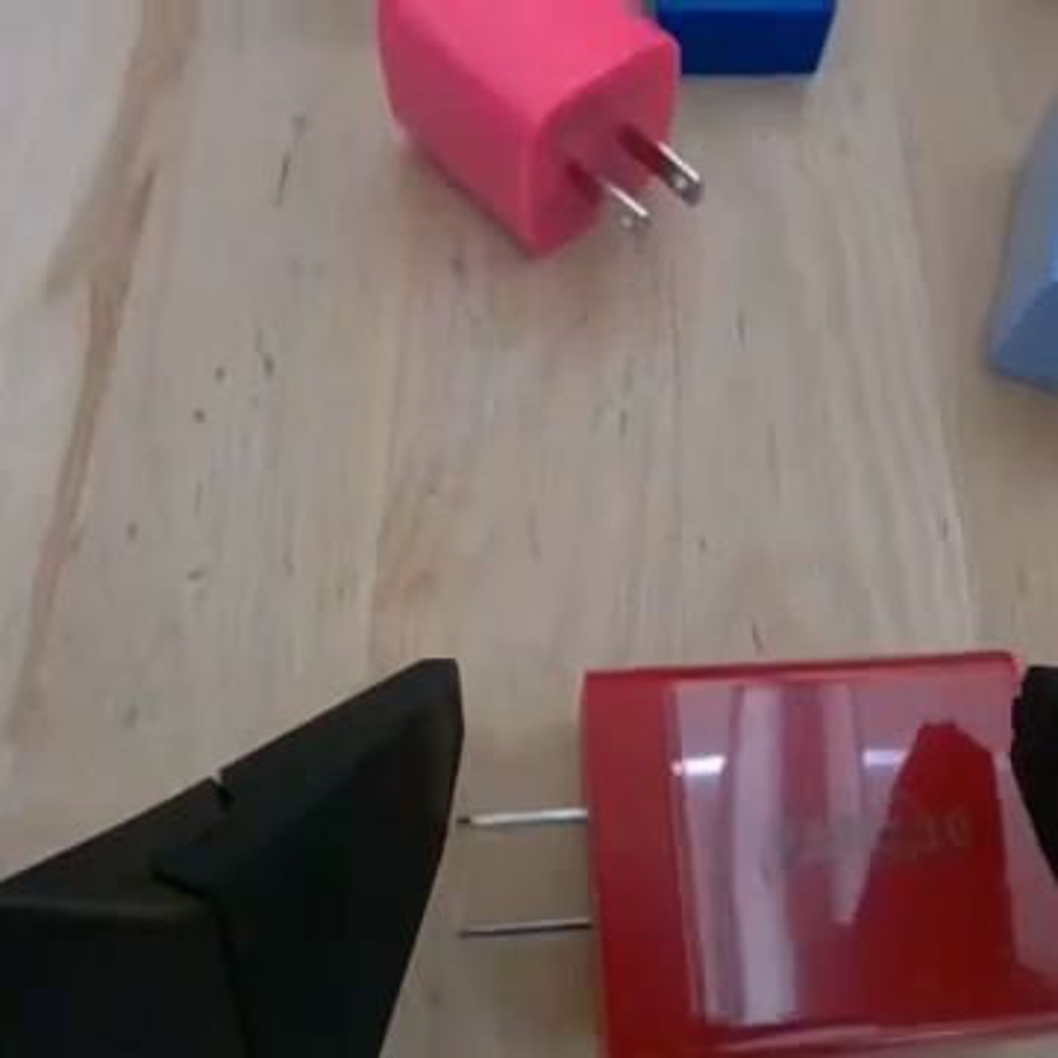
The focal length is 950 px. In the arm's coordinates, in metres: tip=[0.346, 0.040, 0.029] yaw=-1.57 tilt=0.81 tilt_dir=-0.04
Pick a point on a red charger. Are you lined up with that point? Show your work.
Red charger: pixel (836, 841)
Spot straight below the gripper: (721, 713)
Offset right in the picture: about 0.013 m
Offset up in the picture: about -0.016 m
Picture right, in the arm's axes = (cos(yaw), sin(yaw)) = (cos(-1.57), sin(-1.57)) = (0.001, -1.000)
Picture up, in the arm's axes = (-sin(yaw), cos(yaw)) = (1.000, 0.001)
Move = offset right * picture right + offset up * picture up = 0.013 * (0.001, -1.000) + (-0.016) * (1.000, 0.001) = (-0.016, -0.013) m
New position = tip + move = (0.346, 0.040) + (-0.016, -0.013) = (0.330, 0.027) m
Length of the move = sqrt((-0.016)^2 + (-0.013)^2) = 0.021 m
Lined up (within 0.02 m)? 0.021 >= 0.02, so no
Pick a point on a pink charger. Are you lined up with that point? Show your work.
Pink charger: pixel (524, 107)
Spot straight below the gripper: (721, 713)
Offset right in the picture: about -0.029 m
Offset up in the picture: about 0.087 m
Picture right, in the arm's axes = (cos(yaw), sin(yaw)) = (cos(-1.57), sin(-1.57)) = (0.001, -1.000)
Picture up, in the arm's axes = (-sin(yaw), cos(yaw)) = (1.000, 0.001)
Move = offset right * picture right + offset up * picture up = -0.029 * (0.001, -1.000) + 0.087 * (1.000, 0.001) = (0.087, 0.029) m
New position = tip + move = (0.346, 0.040) + (0.087, 0.029) = (0.433, 0.069) m
Length of the move = sqrt(0.087^2 + 0.029^2) = 0.092 m
Lined up (within 0.02 m)? 0.092 >= 0.02, so no
